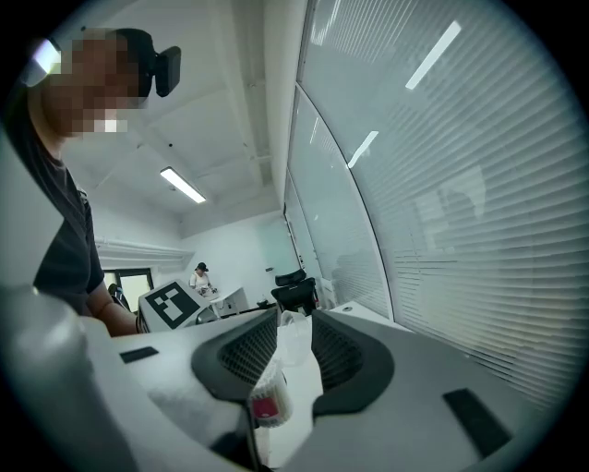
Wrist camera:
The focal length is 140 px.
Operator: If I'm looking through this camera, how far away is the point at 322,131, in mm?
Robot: 713 millimeters
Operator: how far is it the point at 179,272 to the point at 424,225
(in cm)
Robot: 441.9 centimeters
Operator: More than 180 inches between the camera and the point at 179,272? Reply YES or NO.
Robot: NO
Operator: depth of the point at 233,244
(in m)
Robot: 3.388 meters
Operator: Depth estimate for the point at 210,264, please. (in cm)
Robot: 323.8 centimeters
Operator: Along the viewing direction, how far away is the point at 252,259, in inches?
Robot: 132.6 inches
